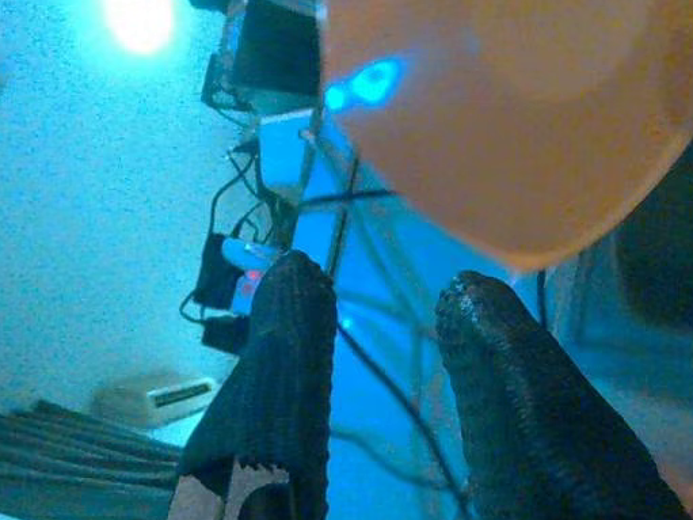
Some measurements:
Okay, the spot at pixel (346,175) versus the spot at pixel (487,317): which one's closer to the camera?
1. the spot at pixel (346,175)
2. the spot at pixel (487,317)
2
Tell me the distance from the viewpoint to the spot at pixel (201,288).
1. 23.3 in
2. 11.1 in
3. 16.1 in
1
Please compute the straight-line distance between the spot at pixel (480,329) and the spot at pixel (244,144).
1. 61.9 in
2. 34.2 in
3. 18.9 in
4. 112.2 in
3
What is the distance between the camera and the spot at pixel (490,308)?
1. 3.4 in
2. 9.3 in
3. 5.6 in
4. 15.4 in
1
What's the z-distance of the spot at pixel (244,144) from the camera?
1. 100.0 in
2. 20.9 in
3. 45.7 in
2
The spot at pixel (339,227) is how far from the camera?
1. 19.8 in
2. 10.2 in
1
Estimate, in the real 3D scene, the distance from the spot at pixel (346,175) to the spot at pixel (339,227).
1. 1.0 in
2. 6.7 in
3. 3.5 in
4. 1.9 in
4
